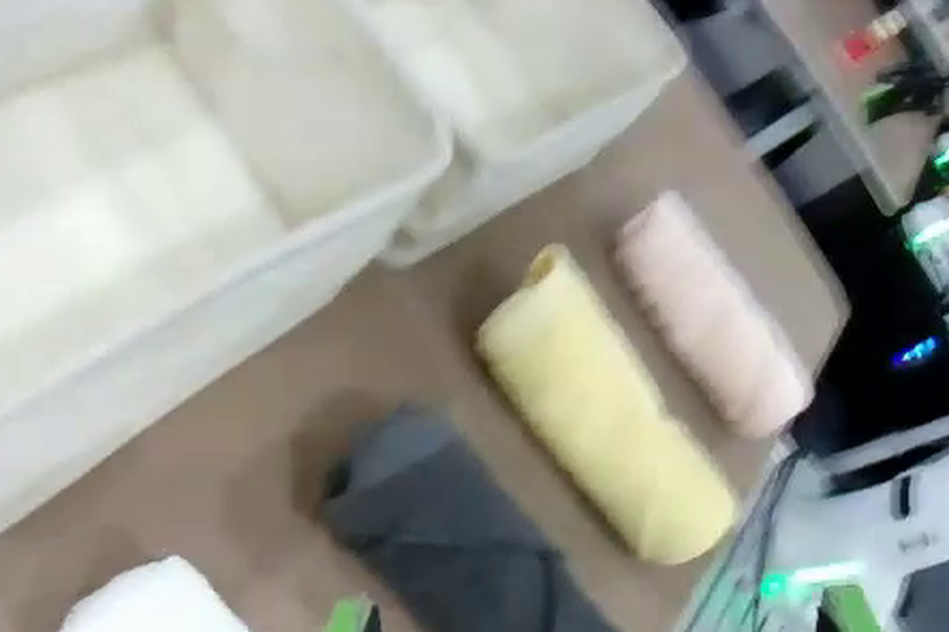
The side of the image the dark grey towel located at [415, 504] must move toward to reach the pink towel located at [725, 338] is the right.
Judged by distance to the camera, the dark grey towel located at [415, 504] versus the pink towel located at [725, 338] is closer.
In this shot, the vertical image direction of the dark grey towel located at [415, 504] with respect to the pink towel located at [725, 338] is down.
